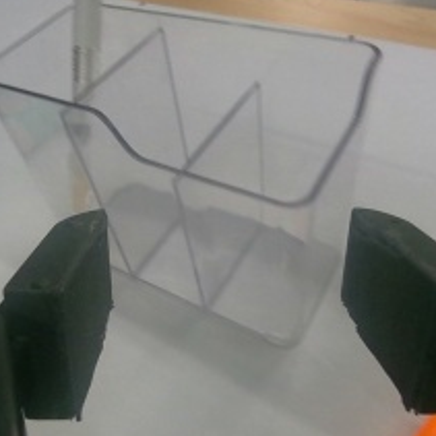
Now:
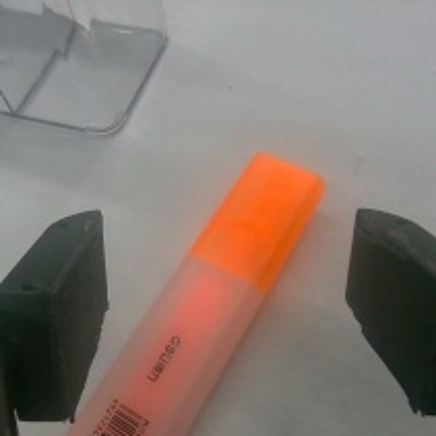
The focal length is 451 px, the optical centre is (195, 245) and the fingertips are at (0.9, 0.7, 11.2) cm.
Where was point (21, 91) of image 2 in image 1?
[213, 286]
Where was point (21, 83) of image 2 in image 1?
[214, 278]
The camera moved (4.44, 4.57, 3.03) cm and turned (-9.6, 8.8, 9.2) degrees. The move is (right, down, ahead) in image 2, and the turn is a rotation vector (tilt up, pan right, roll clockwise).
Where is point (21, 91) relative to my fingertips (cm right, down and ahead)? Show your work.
In image 1: (213, 286)
Lens distortion: small
Without the rotation = (213, 286) rotated by (9.6, -8.8, -9.2) degrees = (144, 213)
Disparity in x = 144 - 21 = 123 px
Pixels from centre = 144 - 195 = -51 px
Depth = (focal length * move right - pixels from centre * move ahead) / disparity = (451 * 4.44 - (-51) * 3.03) / 123 = (2002.44 - (-154.53)) / 123 = 2156.97 / 123 = 17.5 cm
Right of the camera = (x - centre x) * depth / focal length = (21 - 195) * 17.5 / 451 = -6.8 cm
Down from the camera = (y - centre y) * depth / focal length = (91 - 245) * 17.5 / 451 = -6.0 cm
From the fingertips = (right, down, depth) - fingertips = (-6.8, -6.0, 17.5) - (0.9, 0.7, 11.2) = (-7.7, -6.7, 6.3) cm
Between the fingers? no
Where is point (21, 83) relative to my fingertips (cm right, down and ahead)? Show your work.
In image 1: (214, 278)
Lens distortion: small
Without the rotation = (214, 278) rotated by (9.6, -8.8, -9.2) degrees = (144, 205)
Disparity in x = 144 - 21 = 123 px
Pixels from centre = 144 - 195 = -51 px
Depth = (focal length * move right - pixels from centre * move ahead) / disparity = (451 * 4.44 - (-51) * 3.03) / 123 = (2002.44 - (-154.53)) / 123 = 2156.97 / 123 = 17.5 cm
Right of the camera = (x - centre x) * depth / focal length = (21 - 195) * 17.5 / 451 = -6.8 cm
Down from the camera = (y - centre y) * depth / focal length = (83 - 245) * 17.5 / 451 = -6.3 cm
From the fingertips = (right, down, depth) - fingertips = (-6.8, -6.3, 17.5) - (0.9, 0.7, 11.2) = (-7.7, -7.0, 6.3) cm
Between the fingers? no
